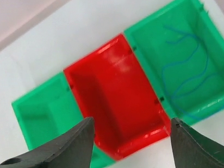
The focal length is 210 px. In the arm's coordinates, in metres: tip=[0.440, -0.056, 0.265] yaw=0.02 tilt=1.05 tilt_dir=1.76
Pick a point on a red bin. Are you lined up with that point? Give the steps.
Red bin: at (120, 101)
Where the gripper would land if lowered vertically: (173, 123)
Error right in the image ≈ -0.097 m
Error up in the image ≈ 0.043 m
Image right, in the arm's axes = (cos(yaw), sin(yaw)) = (cos(0.02), sin(0.02)) = (1.000, 0.020)
Image up, in the arm's axes = (-sin(yaw), cos(yaw)) = (-0.020, 1.000)
Move = error right * image right + error up * image up = -0.097 * (1.000, 0.020) + 0.043 * (-0.020, 1.000) = (-0.098, 0.041) m
Goal = tip + move = (0.440, -0.056) + (-0.098, 0.041) = (0.342, -0.015) m
Distance to move = sqrt((-0.098)^2 + 0.041^2) = 0.106 m
Lined up (within 0.02 m)? 0.106 >= 0.02, so no
